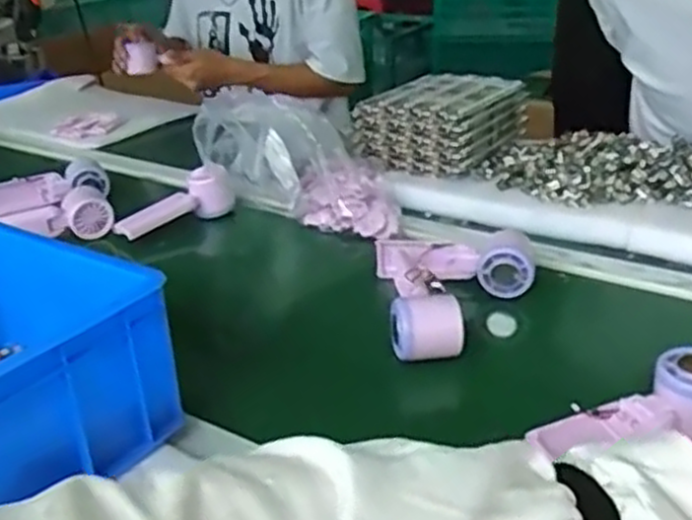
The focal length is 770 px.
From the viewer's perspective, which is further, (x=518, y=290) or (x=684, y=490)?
(x=518, y=290)

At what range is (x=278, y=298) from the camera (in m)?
0.996

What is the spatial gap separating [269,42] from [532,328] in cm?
72.6

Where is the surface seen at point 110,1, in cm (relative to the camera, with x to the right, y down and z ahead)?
(-79.3, -87.1, 253.4)

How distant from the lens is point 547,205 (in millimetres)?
930

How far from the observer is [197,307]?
38.78 inches

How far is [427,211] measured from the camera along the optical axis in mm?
972

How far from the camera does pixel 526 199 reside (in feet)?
3.096

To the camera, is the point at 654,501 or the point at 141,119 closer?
the point at 654,501

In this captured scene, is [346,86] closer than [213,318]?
No

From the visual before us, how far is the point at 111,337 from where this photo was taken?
0.522 metres

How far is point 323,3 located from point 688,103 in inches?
26.74

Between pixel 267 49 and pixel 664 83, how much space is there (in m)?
0.732

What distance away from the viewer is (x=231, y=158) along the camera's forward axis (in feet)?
3.399

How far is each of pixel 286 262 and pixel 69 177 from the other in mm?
320

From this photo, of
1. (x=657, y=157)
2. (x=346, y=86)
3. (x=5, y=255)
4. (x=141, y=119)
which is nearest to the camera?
(x=5, y=255)

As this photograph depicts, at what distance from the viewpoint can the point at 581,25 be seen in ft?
4.079

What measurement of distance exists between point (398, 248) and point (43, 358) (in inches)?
16.68

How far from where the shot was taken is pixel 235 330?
999mm

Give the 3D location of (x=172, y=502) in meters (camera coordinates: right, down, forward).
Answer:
(-0.063, 0.088, 0.284)

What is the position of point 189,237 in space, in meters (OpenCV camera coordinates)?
(-0.197, -0.029, 0.968)

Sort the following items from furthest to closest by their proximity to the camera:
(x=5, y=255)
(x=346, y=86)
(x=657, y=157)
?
1. (x=346, y=86)
2. (x=657, y=157)
3. (x=5, y=255)

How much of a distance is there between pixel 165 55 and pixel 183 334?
60.5 cm
